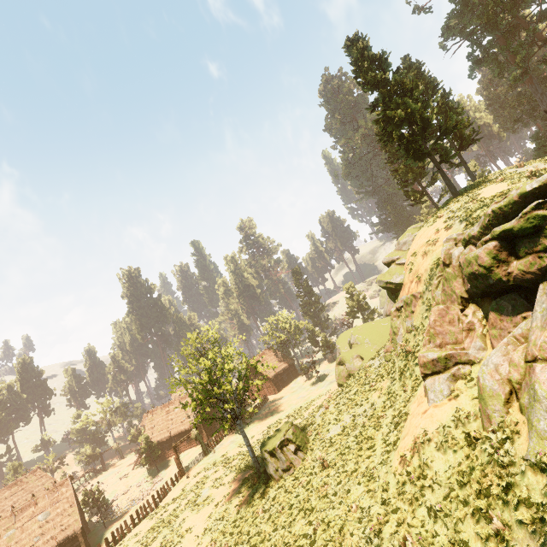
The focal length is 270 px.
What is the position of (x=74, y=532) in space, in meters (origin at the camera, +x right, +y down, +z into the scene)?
(-20.71, 26.94, 28.50)

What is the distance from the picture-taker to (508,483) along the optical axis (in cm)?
691

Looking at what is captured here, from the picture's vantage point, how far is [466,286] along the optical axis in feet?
42.6

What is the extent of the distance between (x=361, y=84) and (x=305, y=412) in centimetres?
3385

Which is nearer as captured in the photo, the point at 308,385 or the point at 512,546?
the point at 512,546

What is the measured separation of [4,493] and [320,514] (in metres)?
58.2

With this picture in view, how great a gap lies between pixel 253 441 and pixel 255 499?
14339mm

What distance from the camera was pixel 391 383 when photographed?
57.8 ft

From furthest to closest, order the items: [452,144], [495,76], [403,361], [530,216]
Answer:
[495,76]
[452,144]
[403,361]
[530,216]

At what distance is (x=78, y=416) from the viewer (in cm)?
7331

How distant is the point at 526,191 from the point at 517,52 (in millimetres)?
36677

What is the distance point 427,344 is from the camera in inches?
541

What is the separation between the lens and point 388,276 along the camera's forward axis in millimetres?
22172

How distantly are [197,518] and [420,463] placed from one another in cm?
2024

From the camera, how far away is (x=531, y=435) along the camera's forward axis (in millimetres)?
6844

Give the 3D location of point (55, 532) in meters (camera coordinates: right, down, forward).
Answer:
(-22.34, 26.65, 28.09)

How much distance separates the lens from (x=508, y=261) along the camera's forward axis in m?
9.82

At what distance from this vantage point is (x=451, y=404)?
10820mm

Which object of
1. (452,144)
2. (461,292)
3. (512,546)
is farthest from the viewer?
(452,144)

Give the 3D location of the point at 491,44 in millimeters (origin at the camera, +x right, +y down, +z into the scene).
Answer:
(27097, -28370, 33938)

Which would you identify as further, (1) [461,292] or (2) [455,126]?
(2) [455,126]

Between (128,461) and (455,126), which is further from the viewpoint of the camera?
(128,461)

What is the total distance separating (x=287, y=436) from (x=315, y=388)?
2578 centimetres
